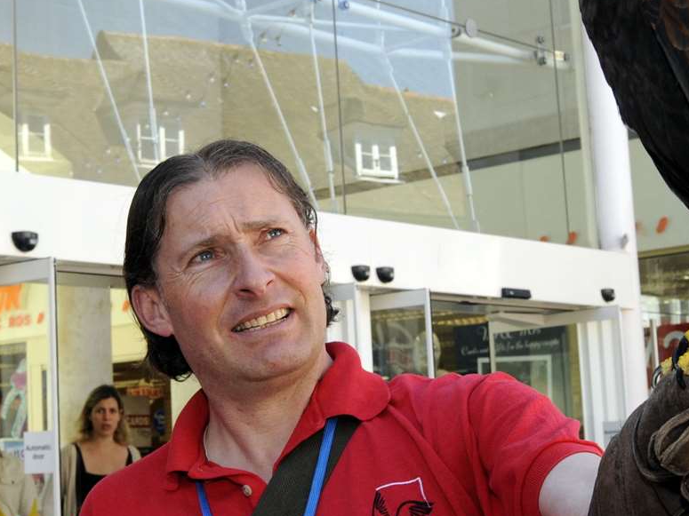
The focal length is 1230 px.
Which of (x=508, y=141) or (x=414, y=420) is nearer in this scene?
(x=414, y=420)

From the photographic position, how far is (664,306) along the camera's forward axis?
1084 centimetres

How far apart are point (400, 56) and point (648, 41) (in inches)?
259

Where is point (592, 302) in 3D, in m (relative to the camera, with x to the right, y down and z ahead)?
(1.84, 0.33, 9.32)

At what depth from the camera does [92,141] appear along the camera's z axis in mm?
6865

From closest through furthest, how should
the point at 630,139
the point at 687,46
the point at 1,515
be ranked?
the point at 687,46 → the point at 1,515 → the point at 630,139

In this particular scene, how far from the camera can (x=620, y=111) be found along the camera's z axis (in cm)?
260

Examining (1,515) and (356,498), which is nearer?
(356,498)

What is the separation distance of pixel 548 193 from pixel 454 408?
26.8 feet

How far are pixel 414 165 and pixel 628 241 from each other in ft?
6.36

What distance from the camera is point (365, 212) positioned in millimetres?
8391

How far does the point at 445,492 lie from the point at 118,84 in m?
5.69

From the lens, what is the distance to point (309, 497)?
71.8 inches

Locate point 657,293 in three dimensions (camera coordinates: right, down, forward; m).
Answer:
(2.89, 0.33, 11.66)

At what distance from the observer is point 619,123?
9.66m

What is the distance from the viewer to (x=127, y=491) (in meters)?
1.99

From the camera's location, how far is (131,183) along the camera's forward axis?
6.98 meters

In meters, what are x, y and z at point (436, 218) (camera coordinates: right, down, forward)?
(0.65, -0.29, 8.92)

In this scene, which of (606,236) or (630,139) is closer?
(606,236)

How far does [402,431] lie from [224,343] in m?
0.31

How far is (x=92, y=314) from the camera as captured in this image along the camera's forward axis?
24.5 ft

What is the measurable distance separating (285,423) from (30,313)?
4.44 meters

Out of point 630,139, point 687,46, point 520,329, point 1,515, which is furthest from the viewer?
point 630,139
